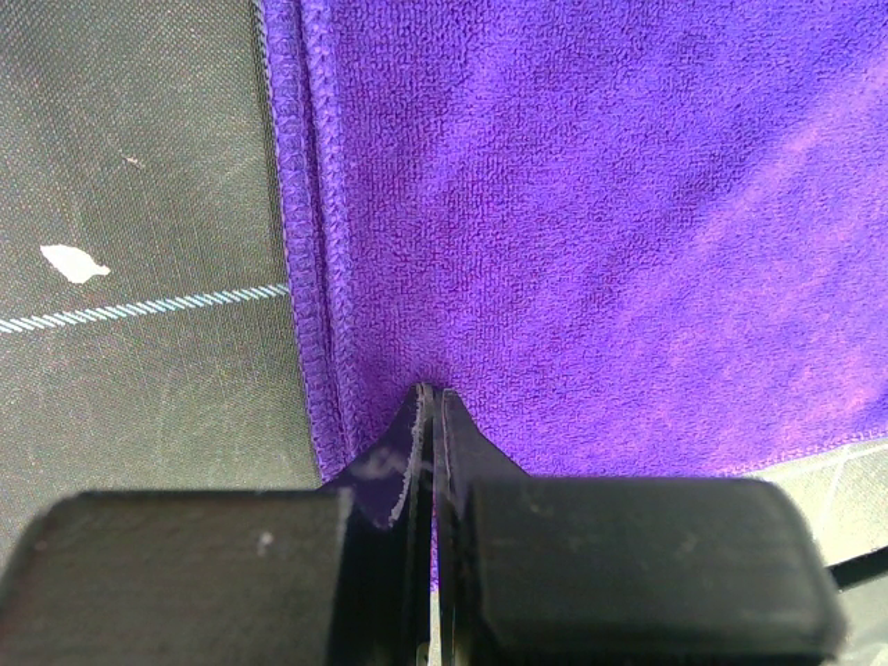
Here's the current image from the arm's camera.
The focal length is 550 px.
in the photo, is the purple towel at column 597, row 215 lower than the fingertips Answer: no
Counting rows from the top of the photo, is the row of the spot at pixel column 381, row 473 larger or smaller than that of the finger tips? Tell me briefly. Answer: The row number is larger for the spot at pixel column 381, row 473.
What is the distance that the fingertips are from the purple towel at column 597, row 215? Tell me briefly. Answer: approx 2.6 inches
